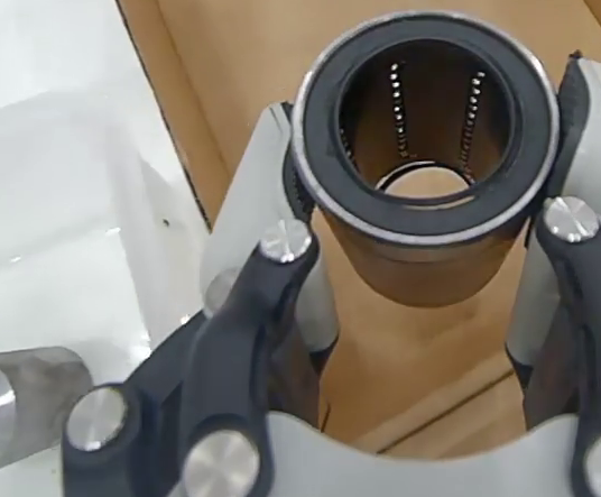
the point at [29, 20] depth (from camera):
283 millimeters
the point at [35, 7] depth (from camera):
284 millimeters
the point at [521, 174] depth (from camera):
95 millimeters
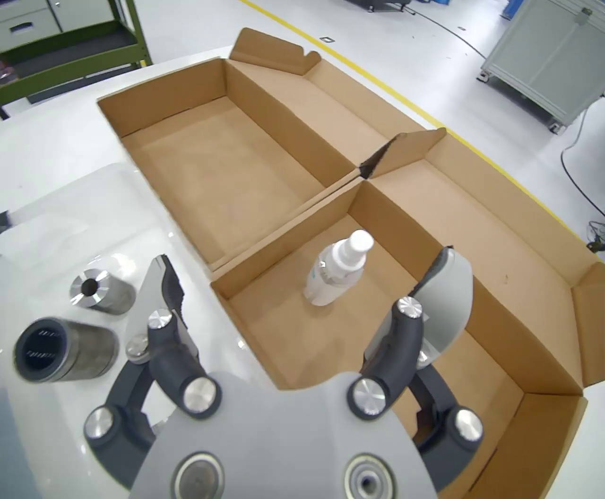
the white spray bottle at [338, 269] depth (from camera):
171 millimeters
the bore at [94, 290] depth (from camera):
215 millimeters
the point at [306, 100] depth (from camera):
374 millimeters
